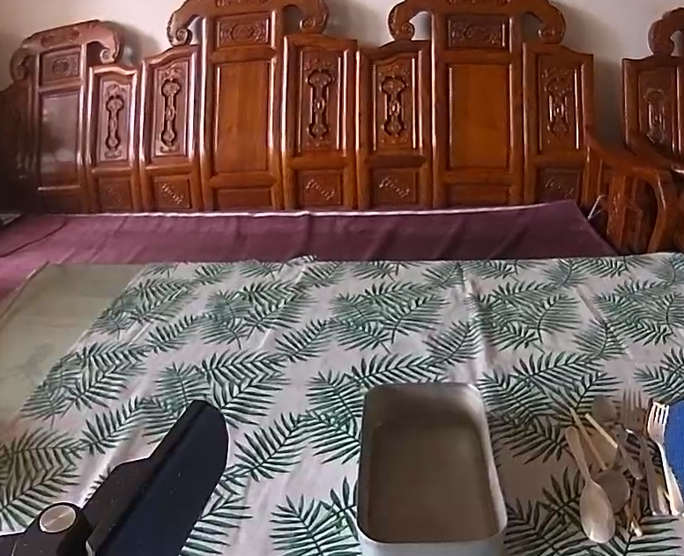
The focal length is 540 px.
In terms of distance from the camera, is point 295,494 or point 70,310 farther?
point 70,310

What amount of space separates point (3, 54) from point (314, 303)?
1.765m

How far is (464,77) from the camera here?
1.460 meters

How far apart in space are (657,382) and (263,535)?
1.622 feet

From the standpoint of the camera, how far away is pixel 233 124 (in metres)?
1.590

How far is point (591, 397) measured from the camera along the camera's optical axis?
58.4cm

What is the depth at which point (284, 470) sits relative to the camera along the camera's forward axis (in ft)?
1.754

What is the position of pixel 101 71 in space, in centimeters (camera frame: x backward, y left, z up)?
(-161.0, 83.7, 66.5)

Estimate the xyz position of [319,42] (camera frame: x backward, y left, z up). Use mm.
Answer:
(-1496, 86, 687)

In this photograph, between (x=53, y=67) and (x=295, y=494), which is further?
(x=53, y=67)

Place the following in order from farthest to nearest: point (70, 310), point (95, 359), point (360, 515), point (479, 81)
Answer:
1. point (479, 81)
2. point (70, 310)
3. point (95, 359)
4. point (360, 515)

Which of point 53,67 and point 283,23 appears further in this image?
point 53,67

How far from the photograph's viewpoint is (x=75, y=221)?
5.300 ft

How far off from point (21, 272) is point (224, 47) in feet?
2.895

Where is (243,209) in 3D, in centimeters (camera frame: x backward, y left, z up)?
(-163.4, 30.4, 20.5)

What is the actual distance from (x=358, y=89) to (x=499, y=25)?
0.456 meters

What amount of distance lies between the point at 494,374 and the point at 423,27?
3.854 ft

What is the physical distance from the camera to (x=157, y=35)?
1589 mm

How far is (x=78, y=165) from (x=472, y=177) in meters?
1.316

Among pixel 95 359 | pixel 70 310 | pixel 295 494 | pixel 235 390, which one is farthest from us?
pixel 70 310

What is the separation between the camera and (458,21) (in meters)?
1.417

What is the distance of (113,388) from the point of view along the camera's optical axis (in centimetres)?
66.8

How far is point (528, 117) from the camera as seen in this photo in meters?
1.452
